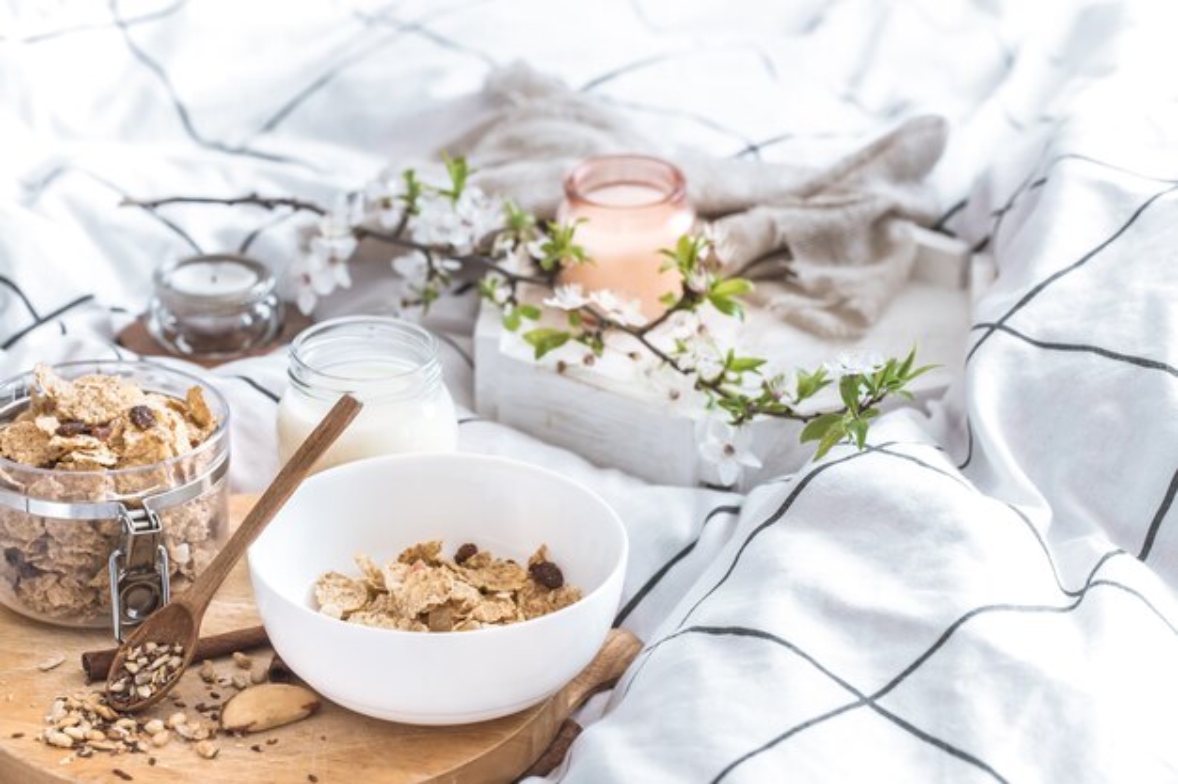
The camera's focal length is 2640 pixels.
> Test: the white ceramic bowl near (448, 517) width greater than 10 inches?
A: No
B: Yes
A
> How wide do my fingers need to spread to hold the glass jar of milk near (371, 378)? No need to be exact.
3 inches.
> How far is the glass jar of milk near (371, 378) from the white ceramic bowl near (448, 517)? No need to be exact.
3 inches.
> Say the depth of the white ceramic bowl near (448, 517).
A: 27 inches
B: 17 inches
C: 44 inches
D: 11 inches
C
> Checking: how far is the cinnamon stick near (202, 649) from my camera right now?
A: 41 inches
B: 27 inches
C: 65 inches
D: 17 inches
A
